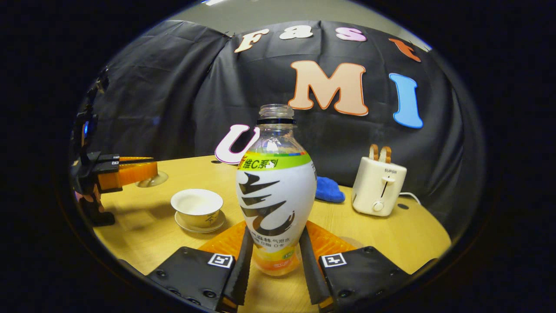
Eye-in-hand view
> Which one is closer to the lens, the spot at pixel (330,99) or the spot at pixel (279,235), in this image?
the spot at pixel (279,235)
> Give me the depth of the spot at pixel (190,196).
0.205 metres
> What's the distance from my viewpoint to the spot at pixel (362,141)?
0.506 metres
